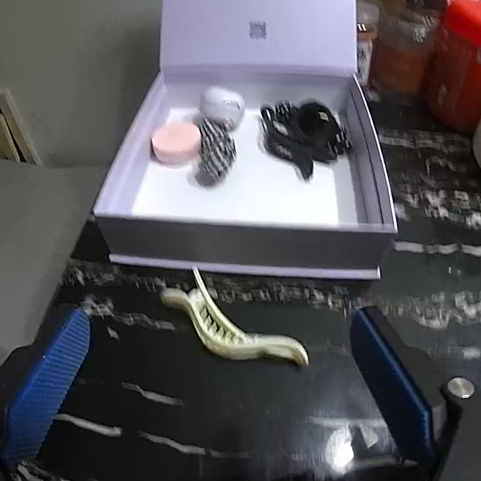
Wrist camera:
direct distance the open lavender box at (246, 244)–the red tin at (472, 65) (centimeters)	33
nearest pick (the checkered scrunchie, the open lavender box)	open lavender box
width of the pink round case at (175, 142) (centimeters)	5
